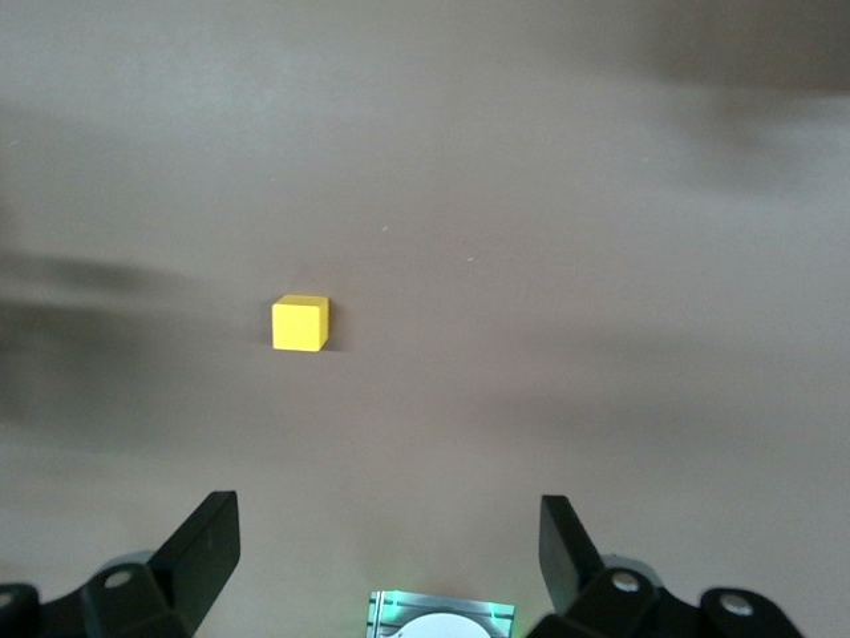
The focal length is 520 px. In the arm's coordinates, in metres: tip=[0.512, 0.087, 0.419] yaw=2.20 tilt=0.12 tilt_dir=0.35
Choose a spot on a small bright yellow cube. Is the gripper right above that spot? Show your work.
Small bright yellow cube: at (299, 315)
Where the gripper would land: (426, 287)
Error right in the picture ≈ -0.134 m
Error up in the picture ≈ -0.020 m
Picture right, in the arm's axes = (cos(yaw), sin(yaw)) = (cos(2.20), sin(2.20)) = (-0.589, 0.808)
Picture up, in the arm's axes = (-sin(yaw), cos(yaw)) = (-0.808, -0.589)
Move = error right * picture right + error up * picture up = -0.134 * (-0.589, 0.808) + (-0.020) * (-0.808, -0.589) = (0.095, -0.096) m
New position = tip + move = (0.512, 0.087) + (0.095, -0.096) = (0.607, -0.009) m
Length of the move = sqrt(0.095^2 + (-0.096)^2) = 0.135 m
Lined up (within 0.02 m)? 0.135 >= 0.02, so no
